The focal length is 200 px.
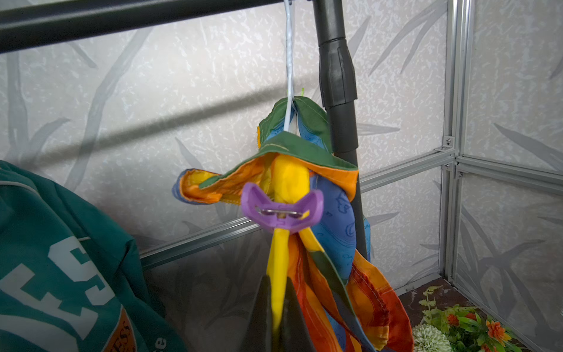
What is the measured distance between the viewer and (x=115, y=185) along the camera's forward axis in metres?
0.397

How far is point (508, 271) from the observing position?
50.3 centimetres

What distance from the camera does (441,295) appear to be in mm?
585

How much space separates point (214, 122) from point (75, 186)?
0.287m

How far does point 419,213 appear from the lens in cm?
59.4

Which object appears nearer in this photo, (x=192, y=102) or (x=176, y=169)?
(x=192, y=102)

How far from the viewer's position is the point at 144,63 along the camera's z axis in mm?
352

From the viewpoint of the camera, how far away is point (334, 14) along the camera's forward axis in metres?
0.162

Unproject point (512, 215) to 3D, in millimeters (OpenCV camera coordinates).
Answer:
(530, 84, 460)

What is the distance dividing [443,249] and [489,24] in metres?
0.570

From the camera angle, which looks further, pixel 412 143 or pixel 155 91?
pixel 412 143

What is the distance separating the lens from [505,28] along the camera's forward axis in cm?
38.7

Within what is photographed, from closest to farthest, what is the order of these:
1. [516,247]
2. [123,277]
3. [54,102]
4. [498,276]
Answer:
1. [123,277]
2. [54,102]
3. [516,247]
4. [498,276]

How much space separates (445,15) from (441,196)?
429mm

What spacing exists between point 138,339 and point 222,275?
0.922 feet

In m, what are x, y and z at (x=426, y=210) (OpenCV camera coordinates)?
(0.432, 0.095, 0.597)

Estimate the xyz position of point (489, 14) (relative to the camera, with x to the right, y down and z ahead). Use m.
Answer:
(0.420, -0.305, 0.403)

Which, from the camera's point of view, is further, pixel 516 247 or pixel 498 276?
pixel 498 276

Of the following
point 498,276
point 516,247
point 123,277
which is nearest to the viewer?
point 123,277

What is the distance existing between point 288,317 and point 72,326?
0.760 feet

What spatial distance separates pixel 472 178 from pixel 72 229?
0.789 m

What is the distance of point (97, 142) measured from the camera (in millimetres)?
370

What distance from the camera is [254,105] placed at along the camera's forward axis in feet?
1.358
